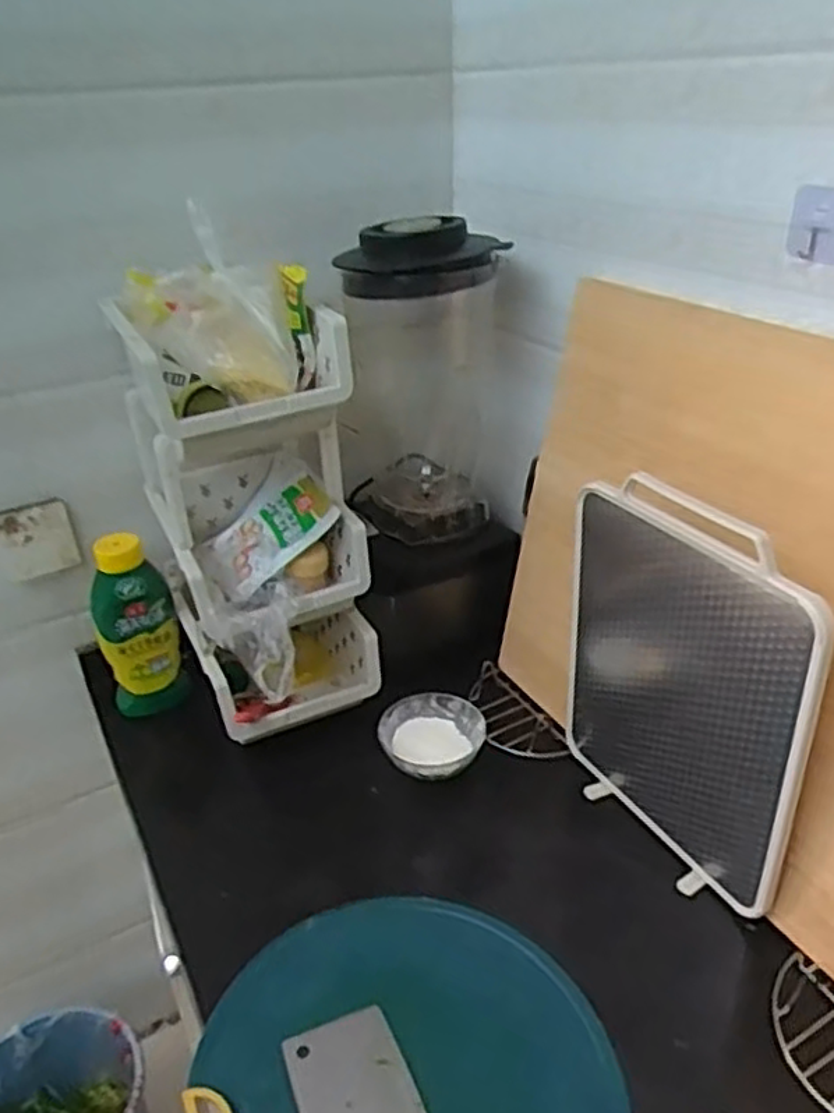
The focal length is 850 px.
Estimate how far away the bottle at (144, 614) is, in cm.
107.1
